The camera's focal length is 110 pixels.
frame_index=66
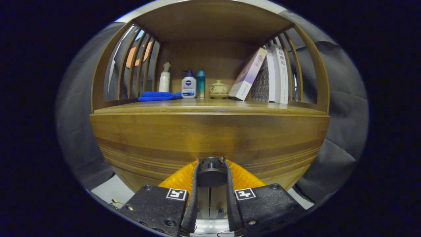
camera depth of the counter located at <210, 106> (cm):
13.7
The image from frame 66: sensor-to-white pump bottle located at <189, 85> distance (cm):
41.0
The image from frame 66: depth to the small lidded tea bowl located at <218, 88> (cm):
38.4
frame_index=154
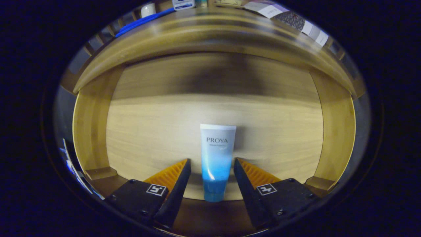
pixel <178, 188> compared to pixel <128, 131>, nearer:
pixel <178, 188>
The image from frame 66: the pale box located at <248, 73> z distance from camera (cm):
28.7
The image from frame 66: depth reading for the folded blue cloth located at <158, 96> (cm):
31.7
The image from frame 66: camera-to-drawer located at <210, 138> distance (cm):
13.8
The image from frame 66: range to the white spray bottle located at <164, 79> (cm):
39.1
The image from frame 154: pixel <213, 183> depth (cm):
10.7
